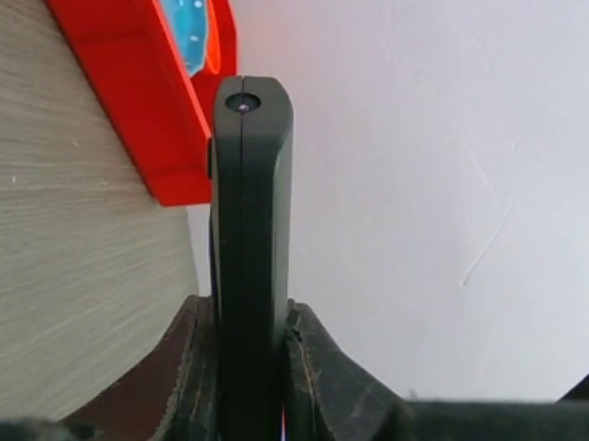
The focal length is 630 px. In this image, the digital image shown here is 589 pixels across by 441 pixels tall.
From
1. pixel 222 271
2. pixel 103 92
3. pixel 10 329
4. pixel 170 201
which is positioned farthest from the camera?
pixel 170 201

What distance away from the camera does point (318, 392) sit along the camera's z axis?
0.287ft

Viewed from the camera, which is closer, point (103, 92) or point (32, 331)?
point (32, 331)

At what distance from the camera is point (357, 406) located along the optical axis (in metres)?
0.08

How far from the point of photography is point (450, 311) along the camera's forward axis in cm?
75.5

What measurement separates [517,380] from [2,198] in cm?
62.9

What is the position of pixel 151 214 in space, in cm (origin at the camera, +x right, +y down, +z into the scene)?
(-13.4, -0.6, 58.3)

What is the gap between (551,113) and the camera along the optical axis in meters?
0.73

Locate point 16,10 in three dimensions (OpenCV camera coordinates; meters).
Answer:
(-0.168, -0.127, 0.375)

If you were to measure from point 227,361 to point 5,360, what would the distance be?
0.24 metres

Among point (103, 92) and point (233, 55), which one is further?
point (233, 55)

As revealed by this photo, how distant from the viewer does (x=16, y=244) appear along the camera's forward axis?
338 millimetres

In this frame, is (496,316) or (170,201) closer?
(170,201)

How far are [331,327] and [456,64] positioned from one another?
1.123ft

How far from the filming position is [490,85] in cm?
73.8

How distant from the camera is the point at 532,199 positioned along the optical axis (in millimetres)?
740

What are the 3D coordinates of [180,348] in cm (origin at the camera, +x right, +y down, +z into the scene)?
(-1.9, 2.2, 10.5)

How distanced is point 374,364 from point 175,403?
70.8cm

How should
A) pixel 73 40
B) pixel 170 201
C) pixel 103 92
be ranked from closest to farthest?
pixel 73 40
pixel 103 92
pixel 170 201

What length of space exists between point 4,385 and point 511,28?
25.74 inches

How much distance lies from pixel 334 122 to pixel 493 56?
0.20 metres

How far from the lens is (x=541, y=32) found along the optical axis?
0.73 meters

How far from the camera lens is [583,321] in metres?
0.74
